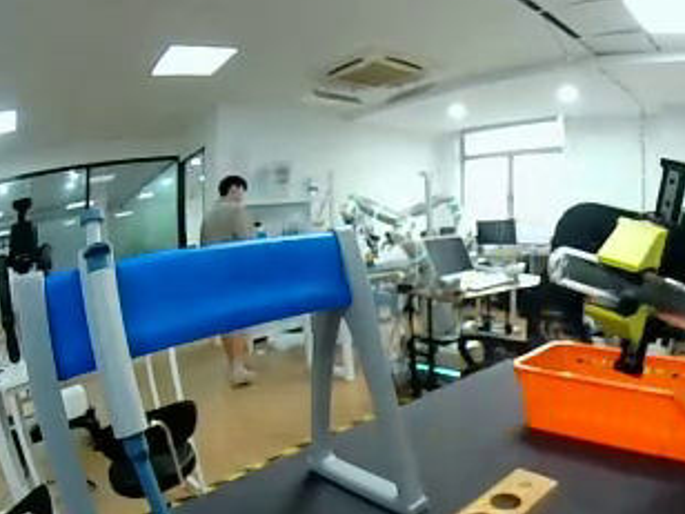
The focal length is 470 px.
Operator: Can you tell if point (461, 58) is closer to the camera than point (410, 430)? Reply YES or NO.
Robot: NO
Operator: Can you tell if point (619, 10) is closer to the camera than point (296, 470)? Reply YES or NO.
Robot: NO
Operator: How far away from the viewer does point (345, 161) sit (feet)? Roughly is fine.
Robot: 19 feet
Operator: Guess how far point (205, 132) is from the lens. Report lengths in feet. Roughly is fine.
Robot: 17 feet
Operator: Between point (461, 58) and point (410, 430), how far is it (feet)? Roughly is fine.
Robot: 13 feet
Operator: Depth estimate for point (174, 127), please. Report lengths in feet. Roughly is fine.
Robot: 18 feet
